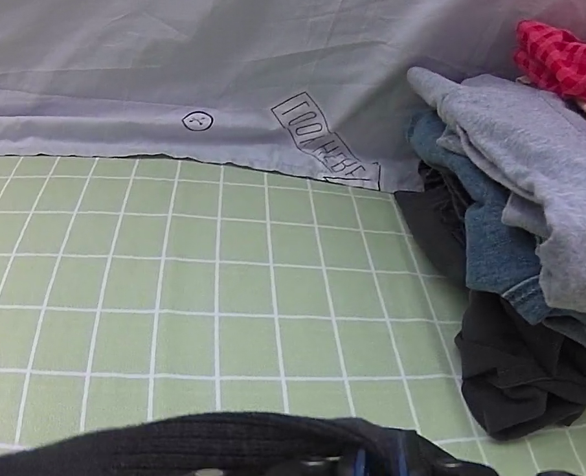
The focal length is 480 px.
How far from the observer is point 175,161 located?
412mm

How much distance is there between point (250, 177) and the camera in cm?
41.2

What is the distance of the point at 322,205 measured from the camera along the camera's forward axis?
40.3 centimetres

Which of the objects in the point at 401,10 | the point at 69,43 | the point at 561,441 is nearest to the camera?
the point at 561,441

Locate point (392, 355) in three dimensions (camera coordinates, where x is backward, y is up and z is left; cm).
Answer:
(-29.6, -7.4, -6.2)

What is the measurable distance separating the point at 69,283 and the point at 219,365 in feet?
0.385

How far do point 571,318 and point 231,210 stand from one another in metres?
0.255

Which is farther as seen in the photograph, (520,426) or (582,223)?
(520,426)

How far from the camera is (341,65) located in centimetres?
38.3

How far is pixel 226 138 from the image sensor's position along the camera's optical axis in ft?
1.385

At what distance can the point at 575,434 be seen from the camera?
26.6 cm

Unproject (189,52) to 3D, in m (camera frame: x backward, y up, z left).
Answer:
(-0.388, 0.159, 0.093)

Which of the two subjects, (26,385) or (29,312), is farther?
(29,312)

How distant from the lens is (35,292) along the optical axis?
28.4 cm

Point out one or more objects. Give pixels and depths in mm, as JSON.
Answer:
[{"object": "pale printed sheet", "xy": [183, 2], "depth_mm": 358}]

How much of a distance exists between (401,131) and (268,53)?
0.445ft

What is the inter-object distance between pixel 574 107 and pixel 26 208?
0.403 m

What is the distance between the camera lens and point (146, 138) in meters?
0.413
